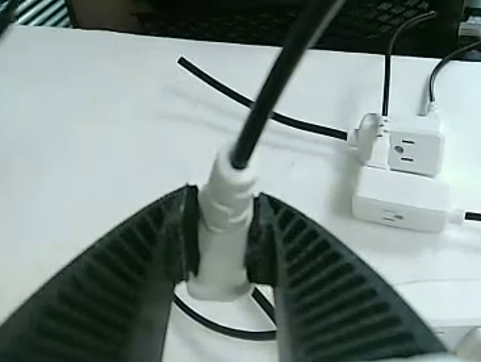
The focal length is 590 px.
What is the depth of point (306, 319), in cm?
9.3
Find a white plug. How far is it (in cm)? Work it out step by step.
Position in the image: (225, 262)
Edge pixels: (198, 220), (251, 222)
Apparent size = √((251 - 198)² + (222 - 220)²) = 53 px
True size ≈ 1.1 cm
Distance = focal length × true size / apparent size = 590 × 1.1 / 53 = 12.2 cm
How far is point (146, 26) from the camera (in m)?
0.933
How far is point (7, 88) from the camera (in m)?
0.462
